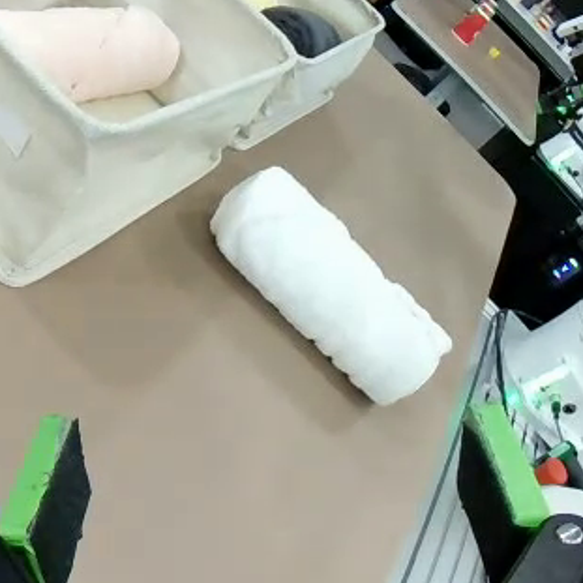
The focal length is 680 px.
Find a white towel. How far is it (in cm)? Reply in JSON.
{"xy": [278, 237], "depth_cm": 50.4}
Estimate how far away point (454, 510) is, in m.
0.755
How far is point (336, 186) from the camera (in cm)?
73.5
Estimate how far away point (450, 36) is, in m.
2.035
